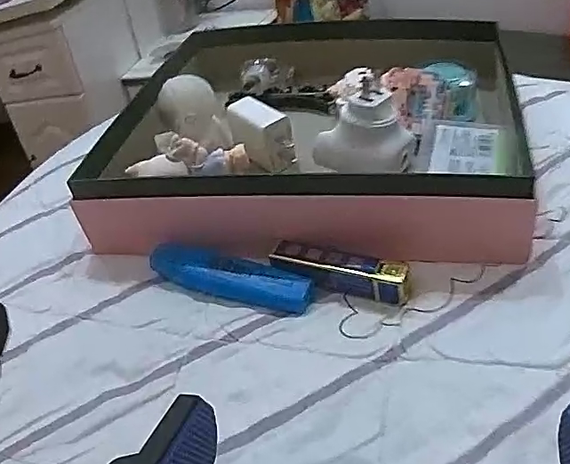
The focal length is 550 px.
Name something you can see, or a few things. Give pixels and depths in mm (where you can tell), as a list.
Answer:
- white adapter (365, 139): 342 mm
- thin thread (361, 336)
- flat packet (467, 148): 318 mm

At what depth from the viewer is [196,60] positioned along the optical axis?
493 millimetres

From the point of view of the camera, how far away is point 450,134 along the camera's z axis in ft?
1.08

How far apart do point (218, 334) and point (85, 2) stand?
1.13m

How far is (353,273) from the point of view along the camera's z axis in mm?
284

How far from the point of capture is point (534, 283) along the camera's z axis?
27.2cm

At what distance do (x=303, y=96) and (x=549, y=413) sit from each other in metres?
0.32

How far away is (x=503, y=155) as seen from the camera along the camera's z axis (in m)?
0.31

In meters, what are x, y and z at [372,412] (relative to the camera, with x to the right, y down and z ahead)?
(0.038, 0.081, 0.236)

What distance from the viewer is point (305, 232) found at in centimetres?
30.5

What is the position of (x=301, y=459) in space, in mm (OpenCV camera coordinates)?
(5, 98, 225)

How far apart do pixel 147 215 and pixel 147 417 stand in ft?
0.40

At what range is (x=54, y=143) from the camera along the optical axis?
52.37 inches

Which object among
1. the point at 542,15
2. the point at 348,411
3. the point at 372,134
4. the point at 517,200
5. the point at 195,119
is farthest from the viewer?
the point at 542,15

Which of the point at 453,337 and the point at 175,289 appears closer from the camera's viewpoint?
the point at 453,337

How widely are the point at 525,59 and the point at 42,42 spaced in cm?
110.0

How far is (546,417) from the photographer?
212 mm

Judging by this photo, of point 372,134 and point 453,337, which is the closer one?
point 453,337
